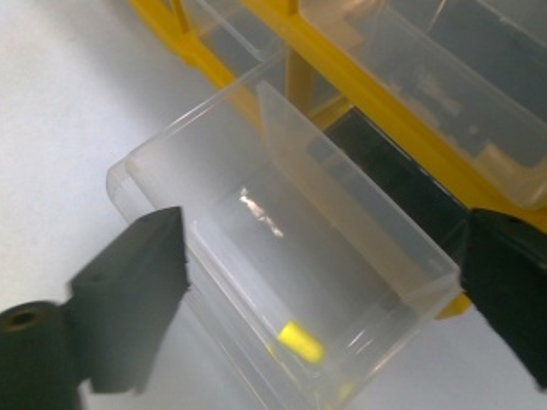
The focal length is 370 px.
1. So how far is the point at <187, 72> from the drawer at <288, 282>? Answer in a sentence.
In the real scene, the point at <187, 72> and the drawer at <288, 282> are separated by 18.0 centimetres, point to point.
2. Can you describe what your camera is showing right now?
Two dark gripper fingers are on either side of a clear plastic bin with a small yellow object inside, next to a yellow frame holding more clear bins.
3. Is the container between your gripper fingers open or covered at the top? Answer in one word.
Open
4. Tell me how far into the scene the drawer at <288, 282> sits, measured from the camera. Answer in a sentence.
By my estimate, the drawer at <288, 282> is 22.5 centimetres from the camera.
5. Please compute the straight-line distance between the point at <542, 134> and the point at <161, 149>. Answer in a sentence.
The actual distance between the point at <542, 134> and the point at <161, 149> is close to 13.1 centimetres.
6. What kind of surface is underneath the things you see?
A plain, light-coloured surface
7. Depth estimate for the point at <50, 96>, please. Answer in a sentence.
Relative to the camera, the point at <50, 96> sits at a depth of 28.7 centimetres.
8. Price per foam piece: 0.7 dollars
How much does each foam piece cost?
Each foam piece costs 0.7 dollars.
